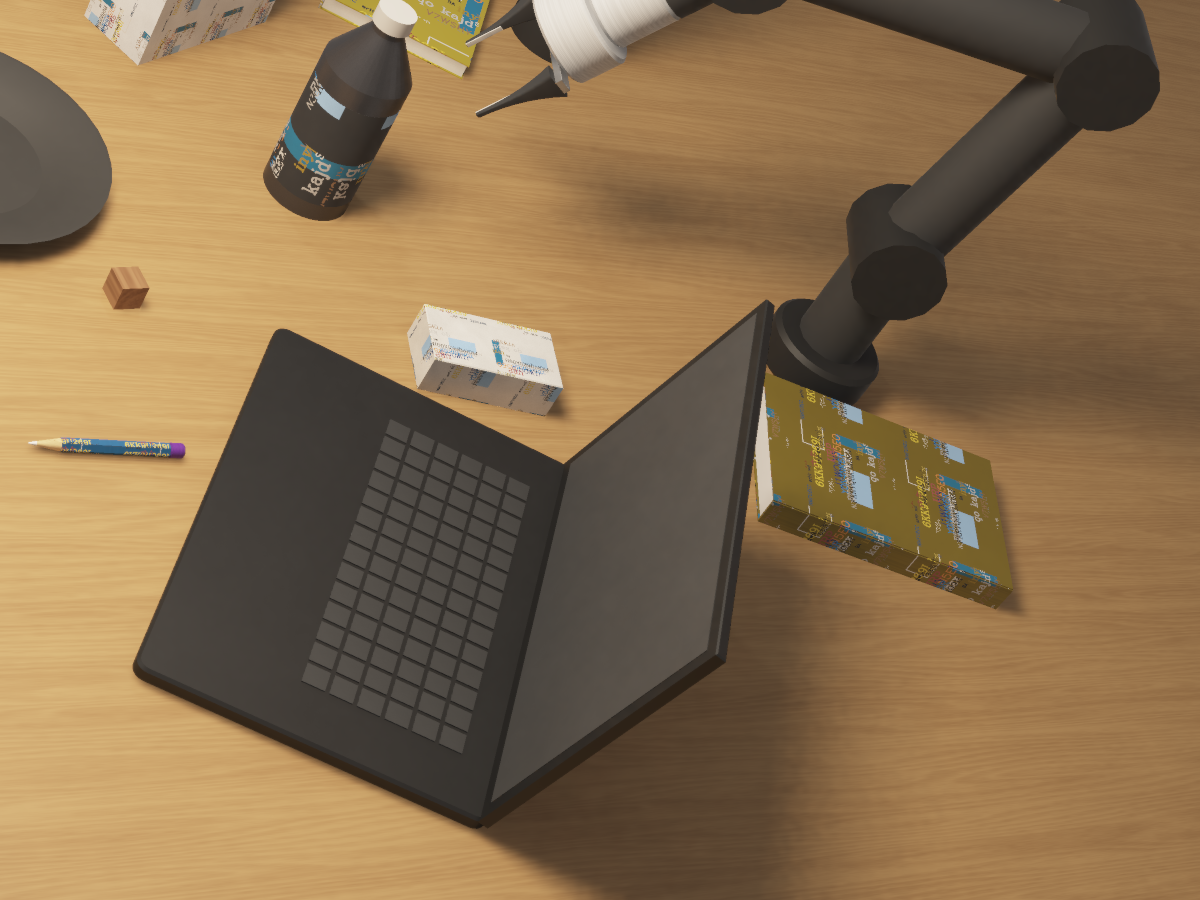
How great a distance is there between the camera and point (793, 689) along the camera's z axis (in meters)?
1.640

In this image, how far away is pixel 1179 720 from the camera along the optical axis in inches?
72.23

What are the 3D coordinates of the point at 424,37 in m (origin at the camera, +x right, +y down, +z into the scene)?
(-0.151, -0.354, 1.962)

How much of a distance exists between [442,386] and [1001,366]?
62.6 centimetres

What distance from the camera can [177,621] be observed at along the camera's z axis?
1396 millimetres

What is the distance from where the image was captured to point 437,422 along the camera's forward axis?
163.5cm

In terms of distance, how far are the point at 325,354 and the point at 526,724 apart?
34.3cm

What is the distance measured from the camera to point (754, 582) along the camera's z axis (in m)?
1.701

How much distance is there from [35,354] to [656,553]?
43.4 centimetres

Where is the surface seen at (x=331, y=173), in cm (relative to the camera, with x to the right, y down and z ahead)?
(-20.1, -20.7, 171.4)

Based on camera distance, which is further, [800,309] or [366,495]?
[800,309]

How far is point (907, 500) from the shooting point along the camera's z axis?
1.819 meters

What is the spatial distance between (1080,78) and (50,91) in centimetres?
75.5

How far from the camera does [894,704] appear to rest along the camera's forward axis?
5.517ft

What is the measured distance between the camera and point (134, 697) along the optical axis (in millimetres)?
1357

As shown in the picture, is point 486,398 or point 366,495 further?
point 486,398

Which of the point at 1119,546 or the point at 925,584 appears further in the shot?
the point at 1119,546
